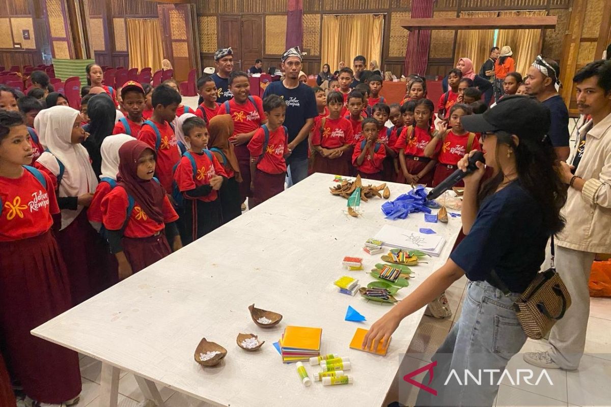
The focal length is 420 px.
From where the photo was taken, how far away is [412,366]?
2.41 metres

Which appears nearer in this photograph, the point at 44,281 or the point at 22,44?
the point at 44,281

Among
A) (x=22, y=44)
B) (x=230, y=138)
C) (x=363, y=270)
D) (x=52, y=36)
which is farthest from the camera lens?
(x=22, y=44)

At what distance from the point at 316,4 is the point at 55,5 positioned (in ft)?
25.7

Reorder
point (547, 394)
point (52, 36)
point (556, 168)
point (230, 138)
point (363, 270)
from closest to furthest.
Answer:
point (556, 168) < point (363, 270) < point (547, 394) < point (230, 138) < point (52, 36)

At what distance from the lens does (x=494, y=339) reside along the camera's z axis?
1408 millimetres

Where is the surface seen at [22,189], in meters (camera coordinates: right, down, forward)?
(-1.22, -0.06, 1.81)

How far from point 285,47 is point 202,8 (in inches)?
135

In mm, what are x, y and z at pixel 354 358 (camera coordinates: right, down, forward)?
(153, 489, 1323)

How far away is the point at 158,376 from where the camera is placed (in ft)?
4.01

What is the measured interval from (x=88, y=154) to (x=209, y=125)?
907 mm

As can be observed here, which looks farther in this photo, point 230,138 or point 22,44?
point 22,44

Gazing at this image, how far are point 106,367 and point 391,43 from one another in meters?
12.3

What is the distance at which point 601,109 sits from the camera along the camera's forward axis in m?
2.06

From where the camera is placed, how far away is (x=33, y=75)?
5777 mm

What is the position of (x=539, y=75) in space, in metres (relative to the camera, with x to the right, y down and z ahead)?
(1.44, -0.79, 2.58)

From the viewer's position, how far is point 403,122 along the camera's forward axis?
13.8 ft

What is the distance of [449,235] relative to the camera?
7.43ft

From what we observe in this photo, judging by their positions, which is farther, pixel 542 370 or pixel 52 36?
pixel 52 36

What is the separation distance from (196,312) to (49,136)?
55.9 inches

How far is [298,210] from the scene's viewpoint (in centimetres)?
258

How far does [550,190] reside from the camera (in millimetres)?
1256

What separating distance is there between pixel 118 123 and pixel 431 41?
10.5 m
